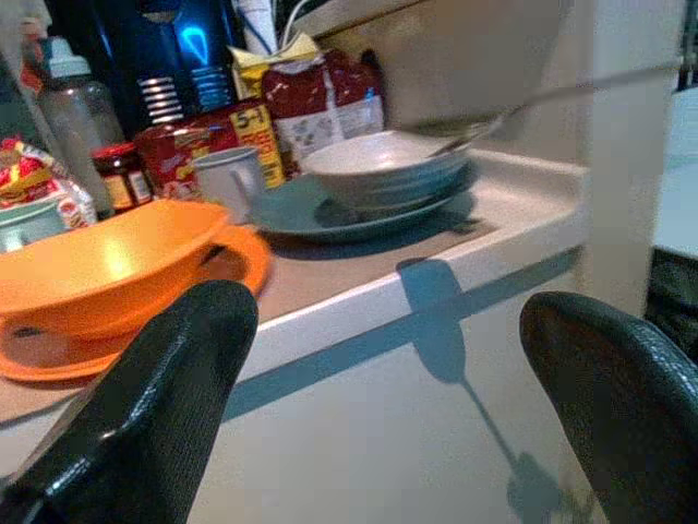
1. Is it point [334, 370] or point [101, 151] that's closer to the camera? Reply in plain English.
Of point [334, 370] and point [101, 151], the one in front from the camera's view is point [334, 370].
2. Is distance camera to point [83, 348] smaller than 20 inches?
Yes
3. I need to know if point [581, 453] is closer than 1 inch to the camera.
No
